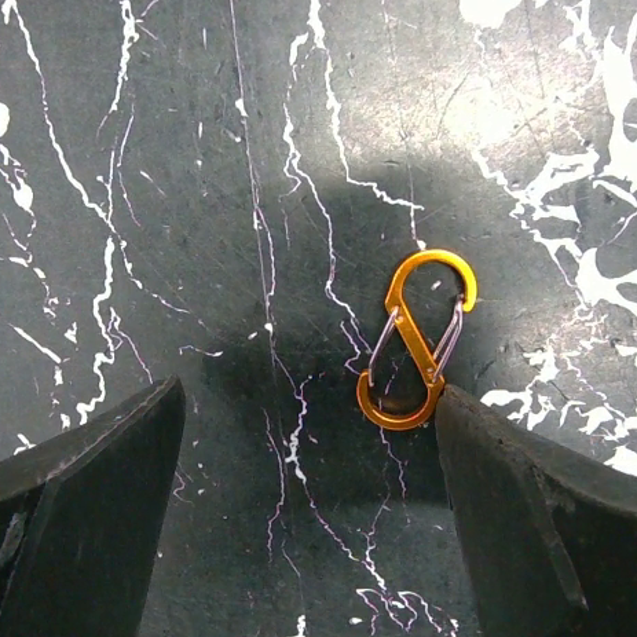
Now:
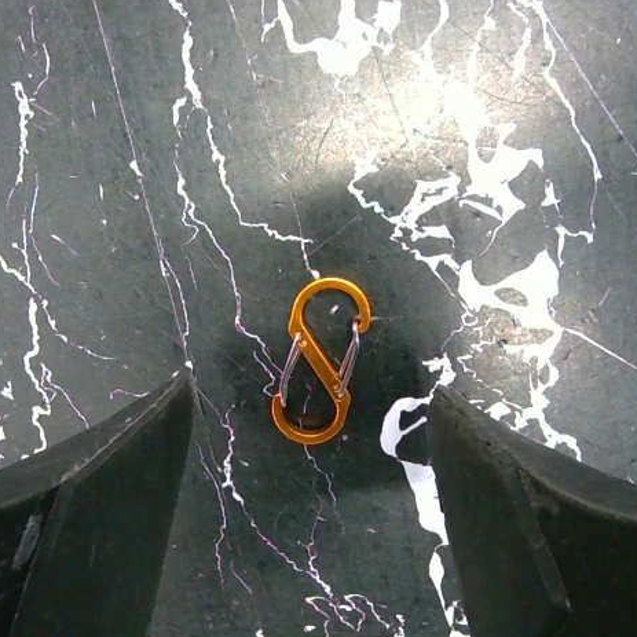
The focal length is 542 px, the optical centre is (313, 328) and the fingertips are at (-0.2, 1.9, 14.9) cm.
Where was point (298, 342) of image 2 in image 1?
[395, 317]
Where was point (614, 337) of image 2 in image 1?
out of view
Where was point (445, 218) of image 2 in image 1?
[574, 198]
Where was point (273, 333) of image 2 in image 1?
[365, 304]
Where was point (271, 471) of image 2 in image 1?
[341, 451]
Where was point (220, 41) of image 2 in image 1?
out of view
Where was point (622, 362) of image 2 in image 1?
out of view
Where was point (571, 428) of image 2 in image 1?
out of view
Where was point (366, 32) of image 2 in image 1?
out of view
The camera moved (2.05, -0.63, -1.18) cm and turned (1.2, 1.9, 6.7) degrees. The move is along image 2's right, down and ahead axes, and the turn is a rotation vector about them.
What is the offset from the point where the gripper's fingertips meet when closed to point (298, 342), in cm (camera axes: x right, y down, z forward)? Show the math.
In image 1: (395, 317)
Lens distortion: small
With the camera's turn undone = (395, 317) rotated by (-1.2, -1.9, -6.7) degrees = (376, 320)
Shift in x = 376 - 298 = 78 px
Pixels from centre = 376 - 313 = 63 px
Depth = (focal length × move right - pixels from centre × move ahead) / shift = (542 × 2.05 - 63 × (-1.18)) / 78 = (1111.1 - (-74.34)) / 78 = 1185.44 / 78 = 15.2 cm
Right of the camera = (x - centre x) × depth / focal length = (298 - 313) × 15.2 / 542 = -0.4 cm
Down from the camera = (y - centre y) × depth / focal length = (342 - 328) × 15.2 / 542 = 0.4 cm
From the fingertips = (right, down, depth) - fingertips = (-0.4, 0.4, 15.2) - (-0.2, 1.9, 14.9) = (-0.2, -1.5, 0.3) cm
Between the fingers? maybe
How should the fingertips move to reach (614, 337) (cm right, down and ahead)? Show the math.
In image 1: out of view, so can't triangulate
Depth by eye ≈ 15.3 cm
Right of the camera = (x - centre x) × depth / focal length = (614 - 313) × 15.3 / 542 = 8.5 cm
Down from the camera = (y - centre y) × depth / focal length = (337 - 328) × 15.3 / 542 = 0.3 cm
From the fingertips = (right, down, depth) - fingertips = (8.5, 0.3, 15.3) - (-0.2, 1.9, 14.9) = (8.7, -1.6, 0.4) cm
Between the fingers? no
